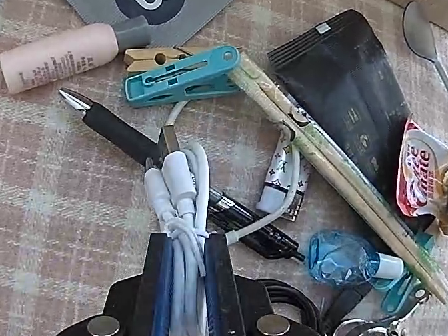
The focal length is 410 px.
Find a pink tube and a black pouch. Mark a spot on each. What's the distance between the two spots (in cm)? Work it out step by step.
Pink tube: at (63, 63), depth ≈ 19.4 cm
Black pouch: at (355, 92), depth ≈ 22.4 cm
Gap in the image plane ≈ 15.9 cm
Depth gap = 22.4 - 19.4 = 3.0 cm
Distance = sqrt(gap in the image plane^2 + depth gap^2) = sqrt(15.9^2 + 3.0^2) = 16.2 cm
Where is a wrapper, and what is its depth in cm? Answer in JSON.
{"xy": [342, 172], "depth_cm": 19.9}
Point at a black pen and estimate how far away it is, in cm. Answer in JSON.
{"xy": [122, 133], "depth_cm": 19.1}
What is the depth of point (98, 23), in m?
0.203
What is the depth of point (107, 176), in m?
0.202
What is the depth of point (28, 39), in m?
0.202
